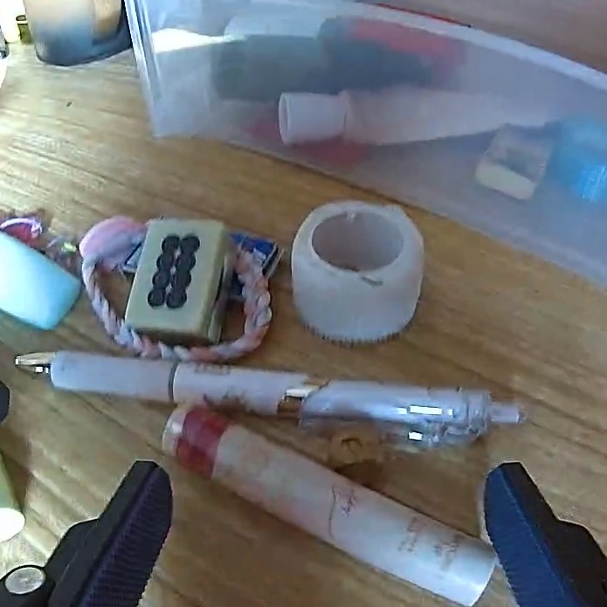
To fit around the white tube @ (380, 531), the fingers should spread 15 mm.
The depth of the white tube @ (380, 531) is 112 mm.
